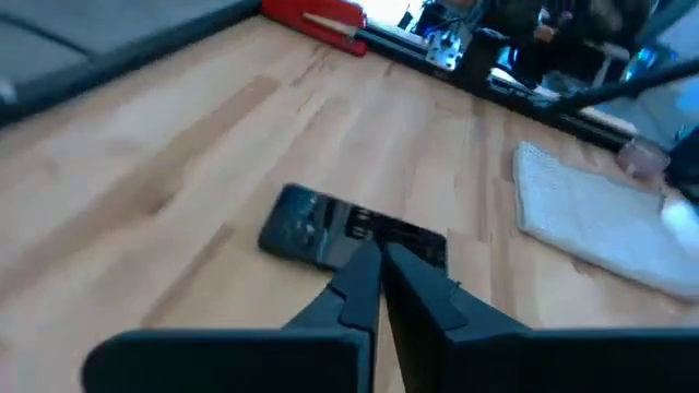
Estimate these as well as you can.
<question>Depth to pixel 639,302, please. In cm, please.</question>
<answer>approximately 32.5 centimeters</answer>
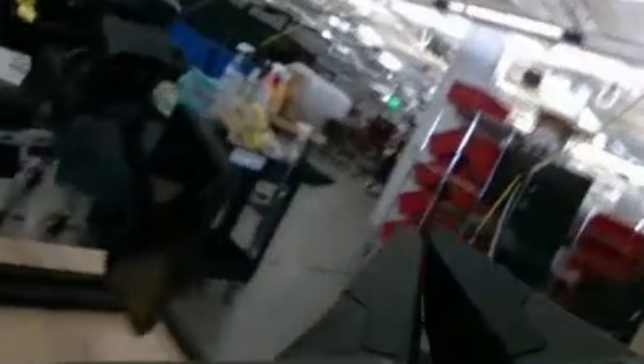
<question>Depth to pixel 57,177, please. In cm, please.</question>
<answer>approximately 39.6 centimeters</answer>
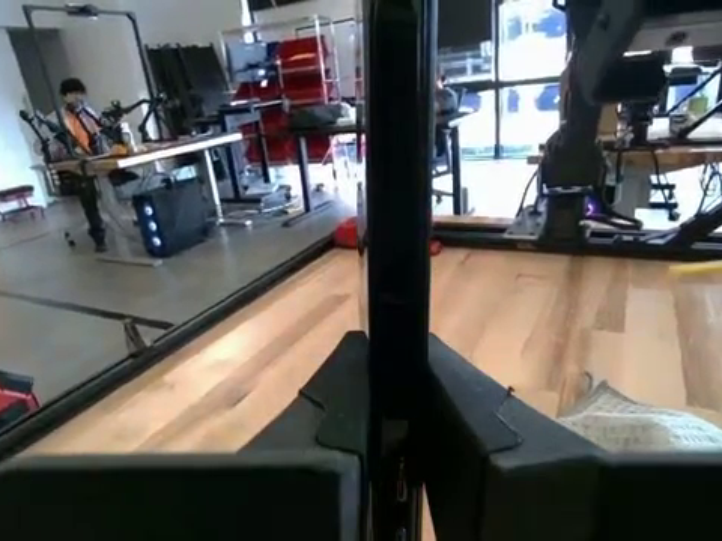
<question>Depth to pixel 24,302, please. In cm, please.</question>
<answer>approximately 311.3 centimeters</answer>
